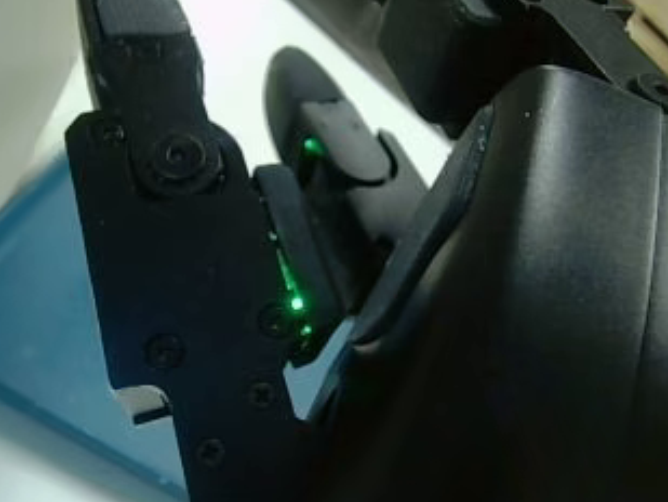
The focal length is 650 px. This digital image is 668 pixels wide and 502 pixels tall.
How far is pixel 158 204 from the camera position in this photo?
0.248ft

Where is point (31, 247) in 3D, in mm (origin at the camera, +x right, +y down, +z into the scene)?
(-117, -1, 249)

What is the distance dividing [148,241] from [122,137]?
1.3 centimetres

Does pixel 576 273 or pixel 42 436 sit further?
pixel 42 436

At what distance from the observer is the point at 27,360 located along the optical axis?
22.1cm

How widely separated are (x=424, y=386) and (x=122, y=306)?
0.119 feet

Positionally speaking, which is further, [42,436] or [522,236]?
[42,436]

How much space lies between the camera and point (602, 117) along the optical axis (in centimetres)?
6.9

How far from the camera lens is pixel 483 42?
0.292 feet

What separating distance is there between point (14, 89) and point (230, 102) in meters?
0.243

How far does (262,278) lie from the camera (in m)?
0.076

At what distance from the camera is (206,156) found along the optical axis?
0.253 ft

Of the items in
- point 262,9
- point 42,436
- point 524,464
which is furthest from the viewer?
point 262,9

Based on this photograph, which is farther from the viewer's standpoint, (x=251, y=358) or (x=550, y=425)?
(x=251, y=358)

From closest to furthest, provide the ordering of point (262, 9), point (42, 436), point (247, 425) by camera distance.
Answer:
point (247, 425)
point (42, 436)
point (262, 9)

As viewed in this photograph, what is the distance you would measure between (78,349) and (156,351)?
0.183m

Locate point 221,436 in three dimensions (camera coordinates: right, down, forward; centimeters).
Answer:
(-1.2, 2.0, 7.2)

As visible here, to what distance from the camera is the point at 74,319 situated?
244 mm

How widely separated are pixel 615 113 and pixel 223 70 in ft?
1.285

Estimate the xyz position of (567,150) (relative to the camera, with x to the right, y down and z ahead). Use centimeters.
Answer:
(2.4, -1.0, 6.6)

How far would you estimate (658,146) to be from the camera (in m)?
0.069

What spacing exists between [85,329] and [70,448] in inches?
1.83

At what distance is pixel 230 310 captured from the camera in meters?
0.075
